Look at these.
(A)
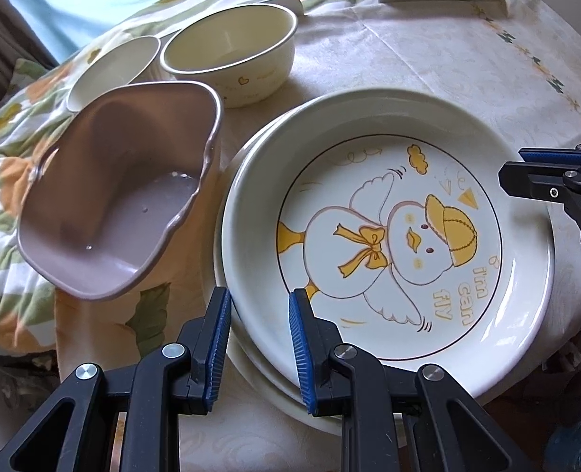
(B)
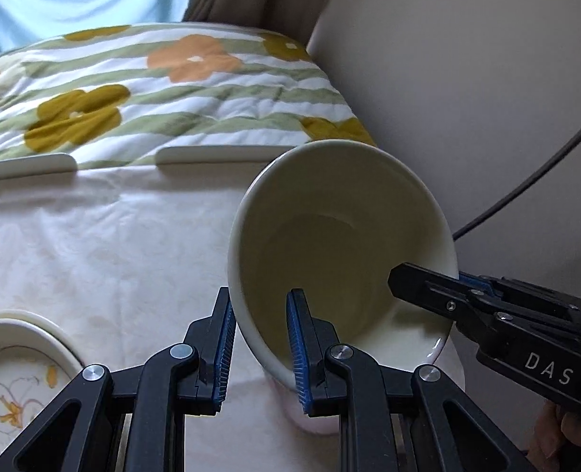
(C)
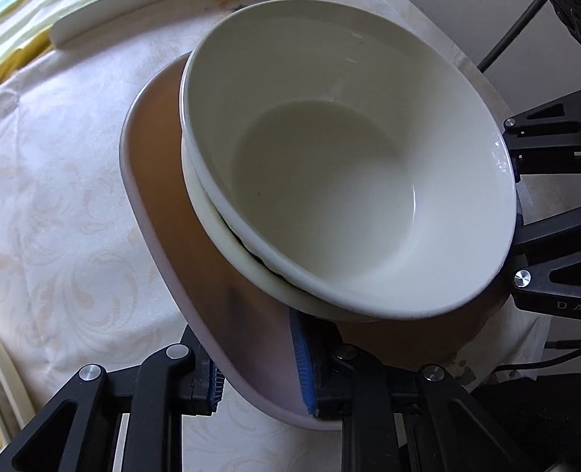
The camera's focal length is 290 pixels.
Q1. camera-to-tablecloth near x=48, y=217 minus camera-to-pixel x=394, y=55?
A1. 3.8 cm

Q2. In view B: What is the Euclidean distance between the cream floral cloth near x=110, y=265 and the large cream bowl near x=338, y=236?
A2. 24.9 cm

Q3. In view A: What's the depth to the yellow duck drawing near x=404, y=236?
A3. 15.9 cm

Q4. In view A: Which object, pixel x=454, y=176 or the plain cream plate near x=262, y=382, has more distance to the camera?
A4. pixel x=454, y=176

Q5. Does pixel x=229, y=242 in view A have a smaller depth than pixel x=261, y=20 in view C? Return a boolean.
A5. false

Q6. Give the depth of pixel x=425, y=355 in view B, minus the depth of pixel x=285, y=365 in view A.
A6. 2.1 cm

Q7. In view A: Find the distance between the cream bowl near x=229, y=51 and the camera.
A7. 24.0 cm

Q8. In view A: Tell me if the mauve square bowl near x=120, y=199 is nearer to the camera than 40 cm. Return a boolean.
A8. true

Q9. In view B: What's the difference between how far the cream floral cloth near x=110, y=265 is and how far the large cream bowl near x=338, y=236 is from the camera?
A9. 10.7 cm

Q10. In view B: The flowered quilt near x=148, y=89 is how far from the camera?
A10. 67.7 cm

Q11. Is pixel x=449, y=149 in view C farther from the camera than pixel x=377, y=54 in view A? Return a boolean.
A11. false

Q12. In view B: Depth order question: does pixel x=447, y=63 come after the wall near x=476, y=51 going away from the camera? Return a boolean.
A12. true

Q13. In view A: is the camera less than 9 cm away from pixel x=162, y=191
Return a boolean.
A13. false

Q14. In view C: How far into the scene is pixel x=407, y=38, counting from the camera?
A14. 10.5 cm

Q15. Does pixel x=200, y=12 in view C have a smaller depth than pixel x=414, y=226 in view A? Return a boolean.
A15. false

